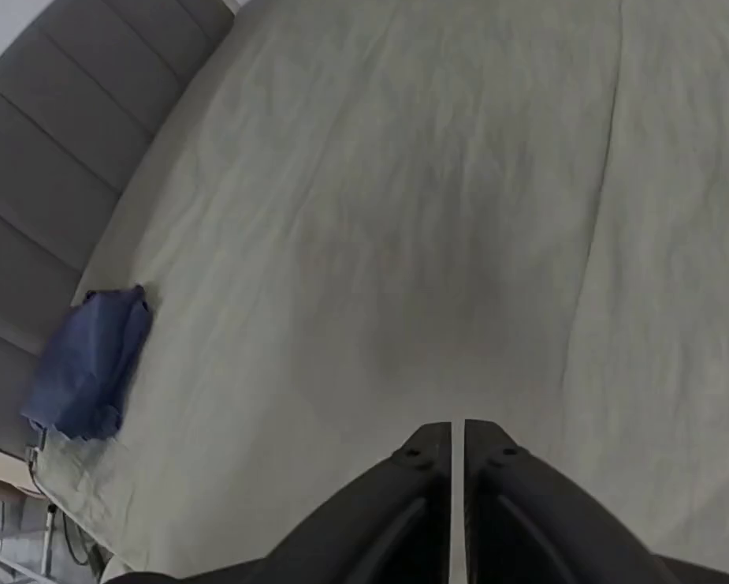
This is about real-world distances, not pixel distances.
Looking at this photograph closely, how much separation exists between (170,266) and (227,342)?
0.182 m

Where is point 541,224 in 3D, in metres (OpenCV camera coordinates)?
(0.108, -0.041, 0.257)

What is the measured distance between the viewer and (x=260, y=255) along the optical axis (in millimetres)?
406

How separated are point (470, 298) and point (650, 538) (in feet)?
0.550

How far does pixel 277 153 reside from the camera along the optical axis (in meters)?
0.474

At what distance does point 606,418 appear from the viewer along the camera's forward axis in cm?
19.3

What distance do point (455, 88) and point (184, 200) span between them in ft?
1.261

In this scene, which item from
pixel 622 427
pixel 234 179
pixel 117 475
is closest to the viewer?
pixel 622 427

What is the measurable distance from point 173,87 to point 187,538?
879mm

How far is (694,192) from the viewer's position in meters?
0.204

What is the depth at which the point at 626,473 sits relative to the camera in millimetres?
177

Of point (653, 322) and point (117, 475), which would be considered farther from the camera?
point (117, 475)

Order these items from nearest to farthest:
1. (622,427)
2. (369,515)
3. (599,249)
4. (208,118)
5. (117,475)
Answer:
(369,515), (622,427), (599,249), (117,475), (208,118)

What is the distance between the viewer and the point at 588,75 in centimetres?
28.1

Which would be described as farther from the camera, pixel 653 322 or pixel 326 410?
pixel 326 410

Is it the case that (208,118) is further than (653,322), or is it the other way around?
(208,118)

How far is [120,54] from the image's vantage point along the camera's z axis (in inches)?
29.71

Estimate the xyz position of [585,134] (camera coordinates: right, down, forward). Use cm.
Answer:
(14.7, -10.6, 26.3)

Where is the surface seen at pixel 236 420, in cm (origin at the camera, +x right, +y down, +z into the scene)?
(-10.1, 10.0, 33.7)

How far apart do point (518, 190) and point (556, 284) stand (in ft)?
0.246

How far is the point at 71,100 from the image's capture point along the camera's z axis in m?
0.675

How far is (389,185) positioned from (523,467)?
11.50 inches

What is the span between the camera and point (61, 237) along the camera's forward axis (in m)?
0.677
